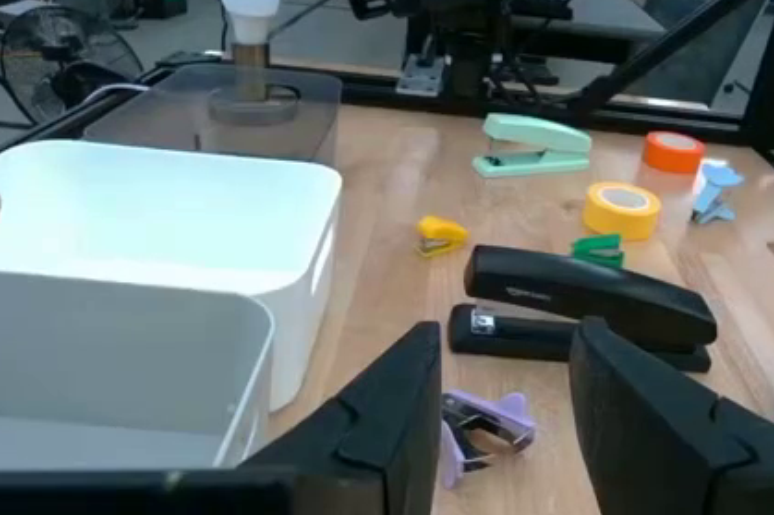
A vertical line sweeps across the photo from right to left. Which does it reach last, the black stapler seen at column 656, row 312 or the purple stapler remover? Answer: the purple stapler remover
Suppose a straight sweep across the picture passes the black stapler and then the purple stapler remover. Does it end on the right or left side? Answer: left
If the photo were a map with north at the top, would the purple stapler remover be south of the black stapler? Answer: yes
